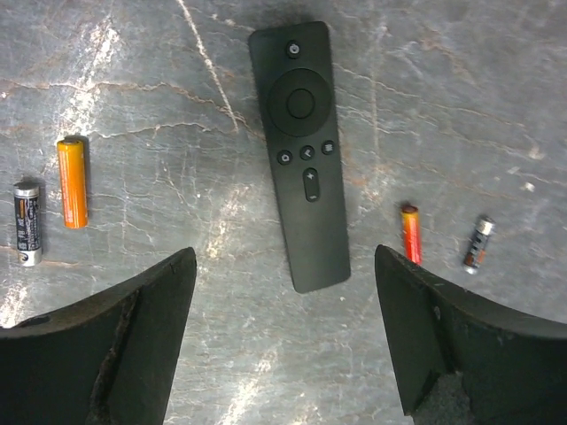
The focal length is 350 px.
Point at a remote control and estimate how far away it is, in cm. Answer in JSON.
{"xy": [300, 150], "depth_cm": 18.0}
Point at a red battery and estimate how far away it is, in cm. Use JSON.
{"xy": [409, 234], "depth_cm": 22.7}
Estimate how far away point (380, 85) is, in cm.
18.9
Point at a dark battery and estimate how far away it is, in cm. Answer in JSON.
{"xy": [27, 224], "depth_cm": 16.7}
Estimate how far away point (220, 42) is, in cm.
16.2
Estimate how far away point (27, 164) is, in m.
0.163
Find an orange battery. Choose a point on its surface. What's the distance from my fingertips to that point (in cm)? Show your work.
Where the fingertips would meet: at (283, 258), depth: about 14.9 cm
Orange battery: at (73, 181), depth: about 16.4 cm
Ahead = object depth - fingertip depth = 16.4 - 14.9 = 1.5 cm
Right of the fingertips: about -10.0 cm
Down from the fingertips: about -3.4 cm
Total distance = sqrt(ahead^2 + right^2 + down^2) = sqrt(1.5^2 + (-10.0)^2 + (-3.4)^2) = 10.7 cm
